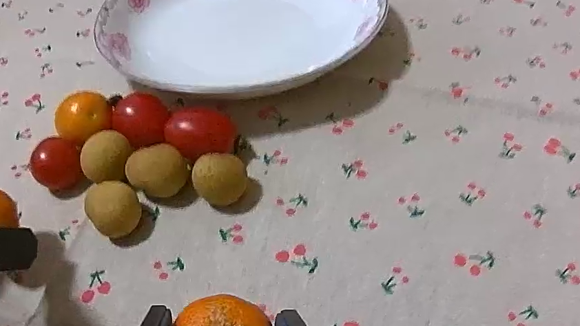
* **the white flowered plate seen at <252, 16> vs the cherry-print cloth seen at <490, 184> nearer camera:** cherry-print cloth
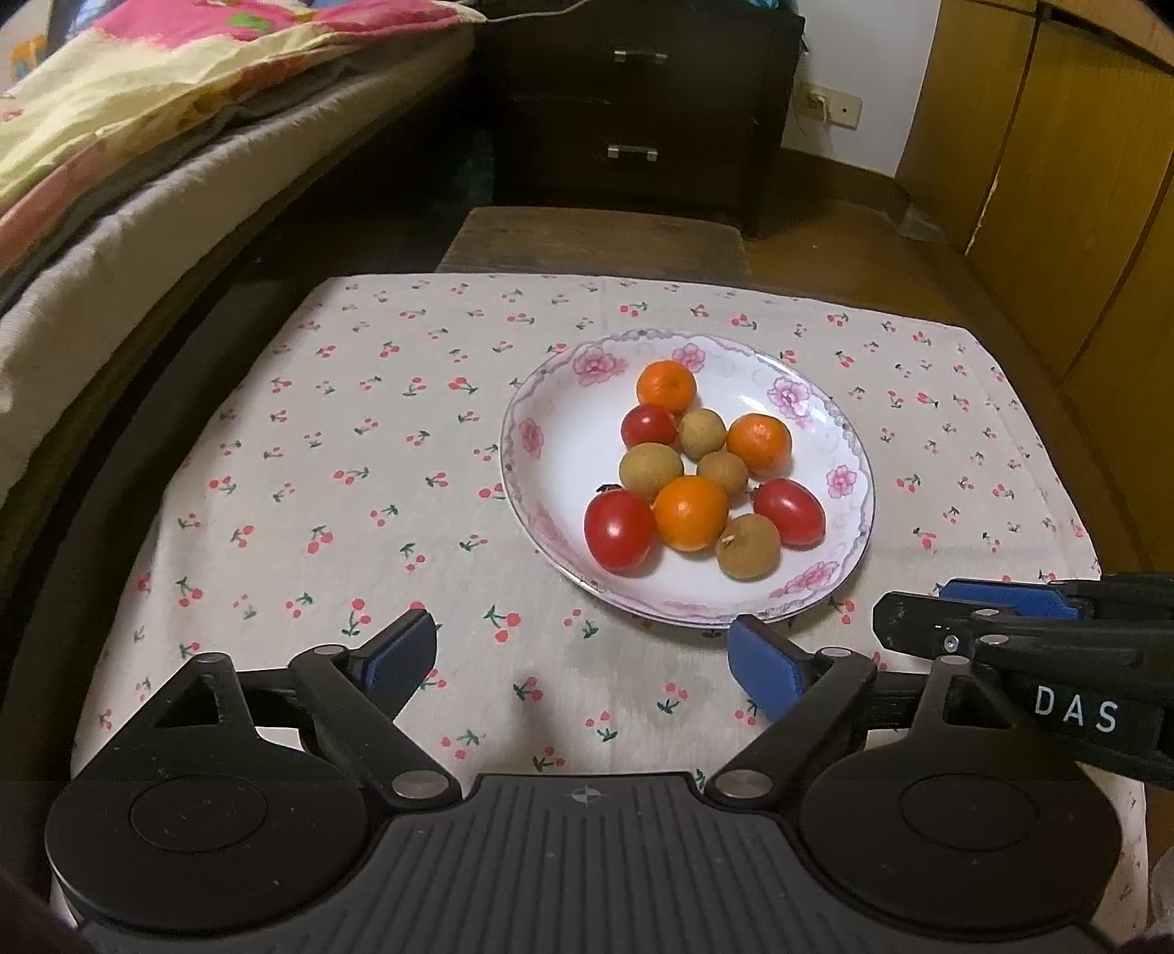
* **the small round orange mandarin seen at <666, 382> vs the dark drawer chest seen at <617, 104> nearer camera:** small round orange mandarin
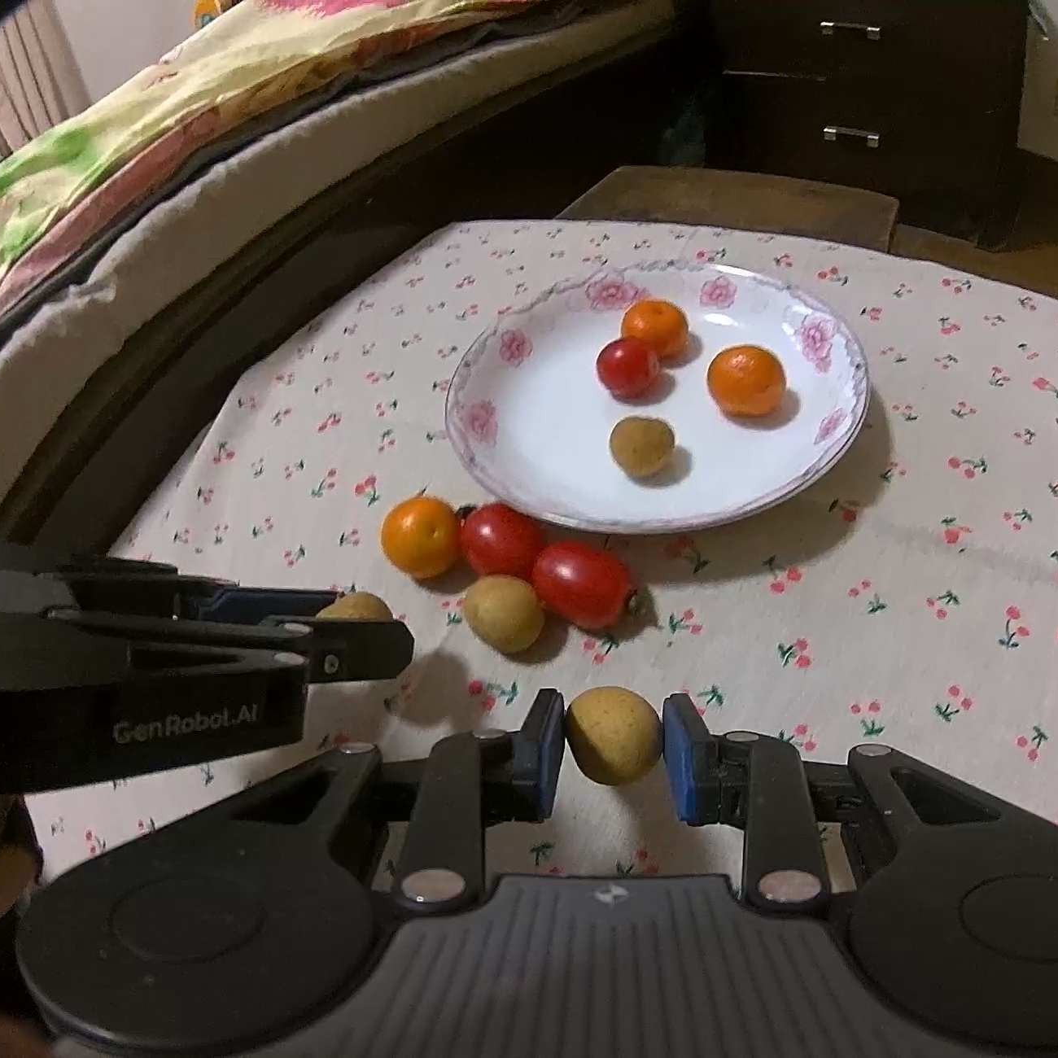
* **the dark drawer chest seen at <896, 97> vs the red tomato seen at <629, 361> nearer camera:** red tomato
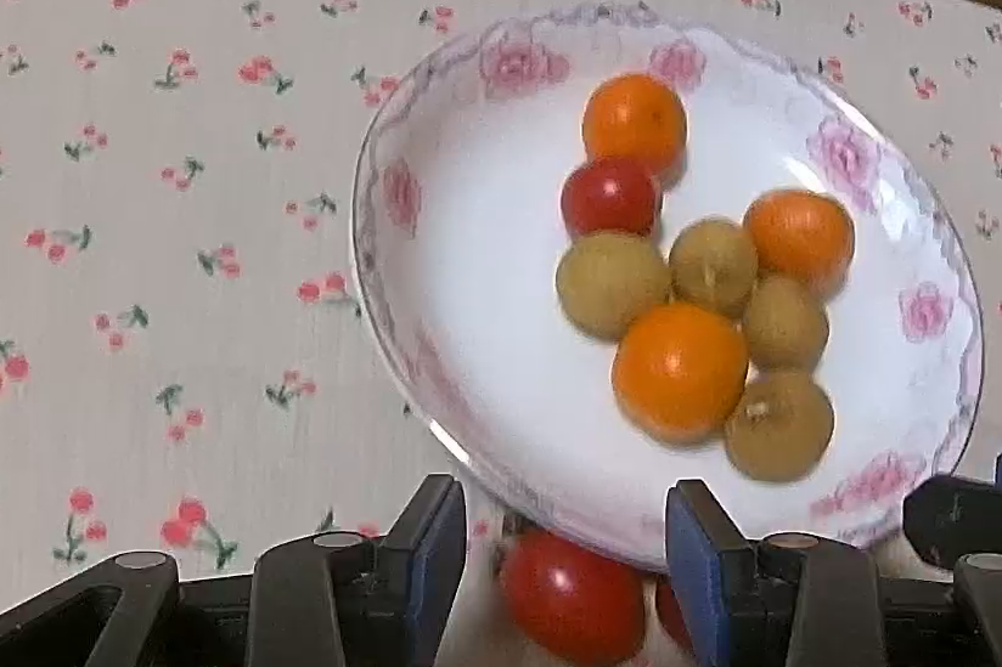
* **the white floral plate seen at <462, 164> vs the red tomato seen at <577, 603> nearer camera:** red tomato
